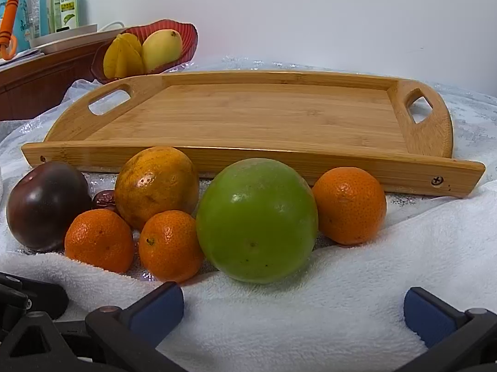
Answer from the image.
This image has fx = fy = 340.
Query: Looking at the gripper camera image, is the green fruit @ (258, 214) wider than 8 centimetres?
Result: No.
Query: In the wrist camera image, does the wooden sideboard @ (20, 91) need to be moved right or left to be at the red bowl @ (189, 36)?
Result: Right.
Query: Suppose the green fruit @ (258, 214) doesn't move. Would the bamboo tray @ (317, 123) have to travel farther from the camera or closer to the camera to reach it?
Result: Closer.
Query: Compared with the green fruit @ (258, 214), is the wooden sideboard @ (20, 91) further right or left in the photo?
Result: Left.
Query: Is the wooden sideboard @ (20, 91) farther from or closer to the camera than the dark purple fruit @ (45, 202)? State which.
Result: Farther.
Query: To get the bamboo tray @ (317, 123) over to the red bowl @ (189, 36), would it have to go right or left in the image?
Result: Left.
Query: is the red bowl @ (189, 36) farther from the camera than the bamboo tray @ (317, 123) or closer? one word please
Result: Farther.
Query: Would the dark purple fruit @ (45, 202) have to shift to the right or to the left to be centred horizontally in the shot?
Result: Right.
